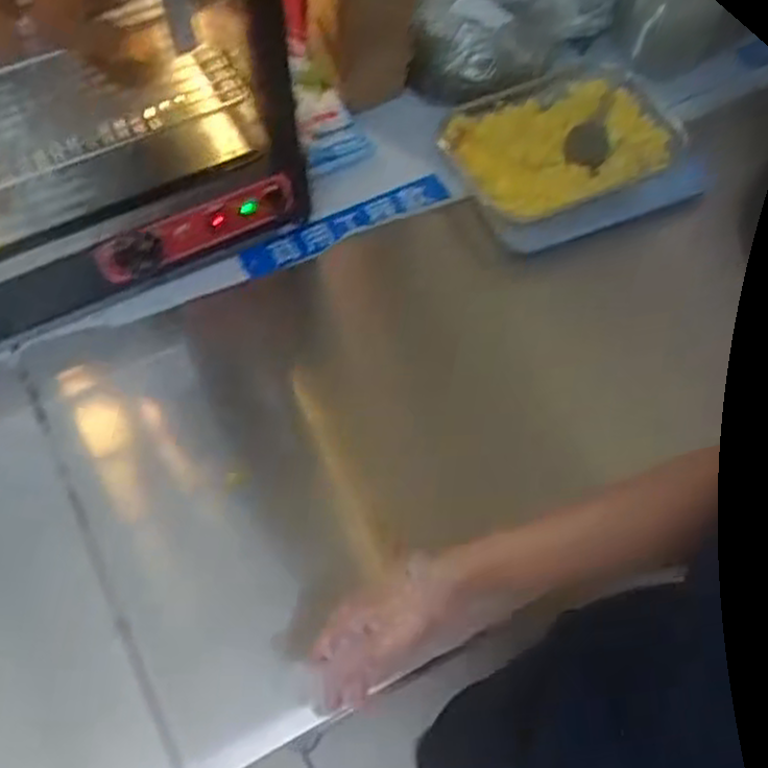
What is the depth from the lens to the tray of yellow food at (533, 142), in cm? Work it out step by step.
Edge pixels: (468, 192), (674, 117)
Physical size across the line of sight ≈ 29.5 cm
Apparent size = √((674 - 468)² + (192 - 117)²) = 219 px
Focal length ≈ 810 px
Depth = focal length · physical size / apparent size = 810 · 29.5 / 219 = 109.1 cm
